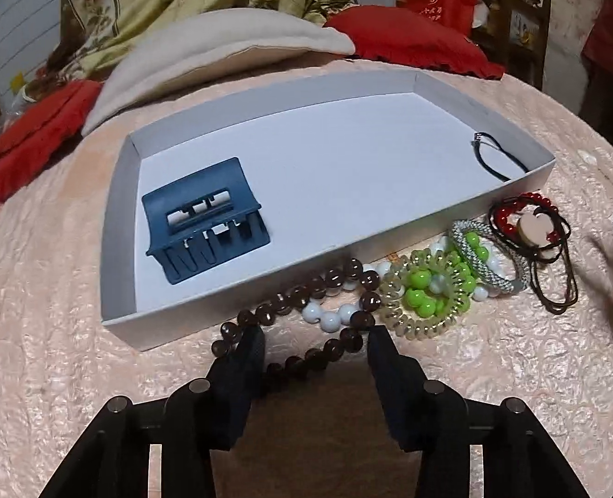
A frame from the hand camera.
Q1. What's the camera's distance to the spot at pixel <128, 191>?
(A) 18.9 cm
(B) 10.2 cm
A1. A

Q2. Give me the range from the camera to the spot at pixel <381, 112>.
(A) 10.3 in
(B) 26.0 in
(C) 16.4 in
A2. A

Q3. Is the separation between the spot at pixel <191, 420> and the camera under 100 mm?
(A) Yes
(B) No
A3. A

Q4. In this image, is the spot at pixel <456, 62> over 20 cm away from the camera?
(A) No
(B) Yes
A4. B

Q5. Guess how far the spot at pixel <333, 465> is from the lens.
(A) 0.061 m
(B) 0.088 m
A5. B

